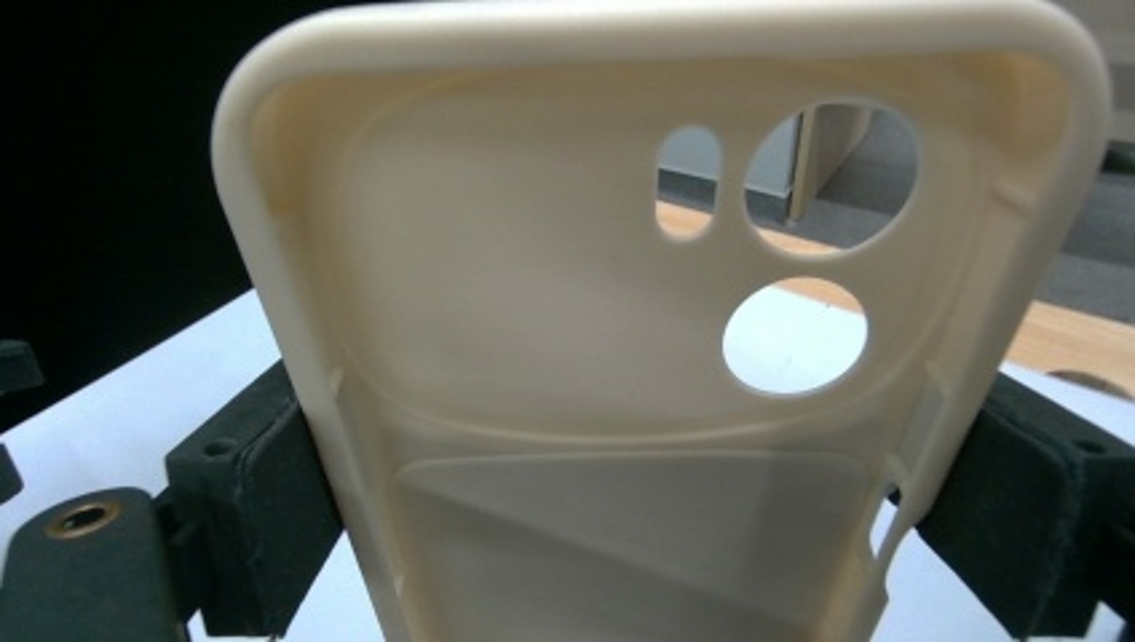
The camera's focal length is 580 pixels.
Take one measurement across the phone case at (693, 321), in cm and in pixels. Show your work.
Physical span: about 8.2 cm
Edge pixels: (271, 321), (1018, 321)
Span in the image = 1018 - 271 = 747 px
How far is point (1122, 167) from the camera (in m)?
1.562
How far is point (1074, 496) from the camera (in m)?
0.062
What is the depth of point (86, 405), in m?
0.403
